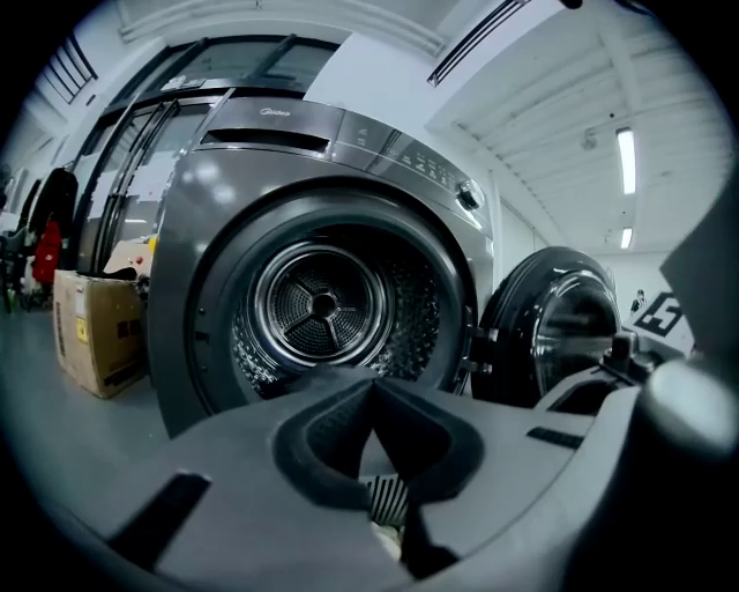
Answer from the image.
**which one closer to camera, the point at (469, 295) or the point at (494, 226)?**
point at (469, 295)

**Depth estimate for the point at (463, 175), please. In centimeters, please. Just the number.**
30.3

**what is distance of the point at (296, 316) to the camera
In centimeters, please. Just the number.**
64.0

